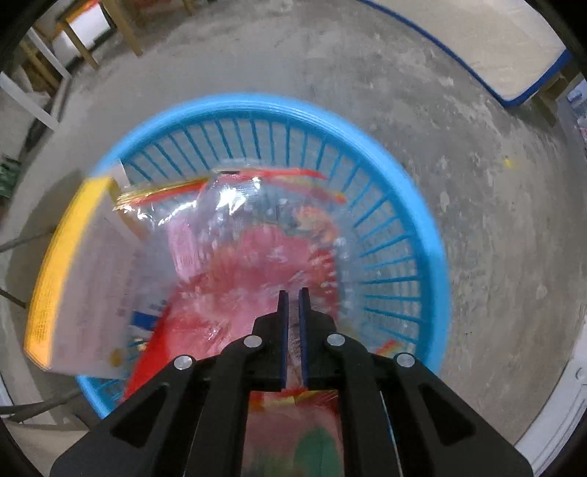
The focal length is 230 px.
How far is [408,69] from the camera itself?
38.5 centimetres

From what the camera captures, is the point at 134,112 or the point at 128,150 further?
the point at 134,112

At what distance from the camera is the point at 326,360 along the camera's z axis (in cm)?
6.6

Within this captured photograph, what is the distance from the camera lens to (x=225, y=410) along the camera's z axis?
0.04m

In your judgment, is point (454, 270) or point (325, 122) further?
point (454, 270)

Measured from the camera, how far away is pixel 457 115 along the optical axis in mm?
361

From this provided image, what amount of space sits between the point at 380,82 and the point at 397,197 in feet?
1.44

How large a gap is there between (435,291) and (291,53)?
21.93 inches

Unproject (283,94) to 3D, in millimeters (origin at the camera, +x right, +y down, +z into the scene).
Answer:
(-14, -284, 366)

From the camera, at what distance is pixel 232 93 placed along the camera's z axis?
37.0 cm

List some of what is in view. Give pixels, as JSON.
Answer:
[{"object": "yellow-edged box", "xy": [73, 271]}, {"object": "mattress", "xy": [495, 33]}, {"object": "blue basket", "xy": [421, 205]}, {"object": "clear red-printed plastic bag", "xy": [256, 257]}]

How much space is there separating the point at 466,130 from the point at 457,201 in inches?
8.36

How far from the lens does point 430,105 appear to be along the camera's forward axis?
14.30 inches

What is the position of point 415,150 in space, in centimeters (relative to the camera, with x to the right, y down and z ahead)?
(22.6, -16.8, 34.2)

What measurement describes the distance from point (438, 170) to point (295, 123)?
350 millimetres

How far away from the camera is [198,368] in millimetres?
63

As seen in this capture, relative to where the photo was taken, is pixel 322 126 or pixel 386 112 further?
pixel 386 112

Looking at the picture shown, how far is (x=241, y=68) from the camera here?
1.263 ft
